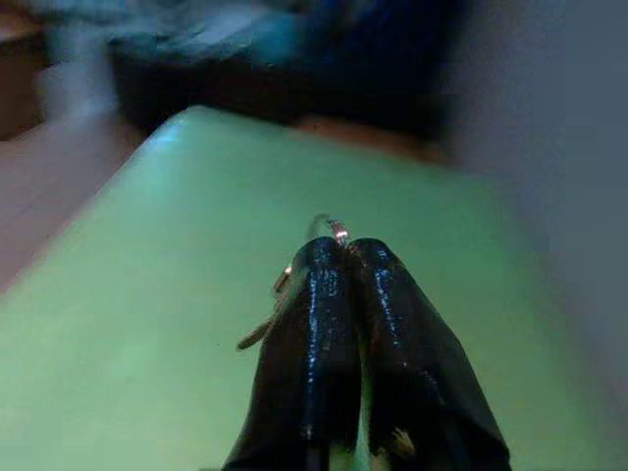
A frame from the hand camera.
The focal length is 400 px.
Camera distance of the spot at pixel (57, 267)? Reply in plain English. 295 millimeters from the camera.
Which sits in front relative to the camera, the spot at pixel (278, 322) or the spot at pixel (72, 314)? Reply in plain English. The closer one is the spot at pixel (278, 322).
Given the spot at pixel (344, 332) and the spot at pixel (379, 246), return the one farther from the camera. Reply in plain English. It would be the spot at pixel (379, 246).
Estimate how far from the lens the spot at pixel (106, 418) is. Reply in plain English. About 220 millimeters from the camera.
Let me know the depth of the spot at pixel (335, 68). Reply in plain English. 836 millimeters, roughly.
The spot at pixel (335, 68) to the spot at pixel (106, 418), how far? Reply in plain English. Around 780 millimeters.
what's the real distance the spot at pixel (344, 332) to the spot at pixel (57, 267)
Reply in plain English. About 304 millimeters apart.
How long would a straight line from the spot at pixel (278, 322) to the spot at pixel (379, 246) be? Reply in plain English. Estimated: 28 millimeters.
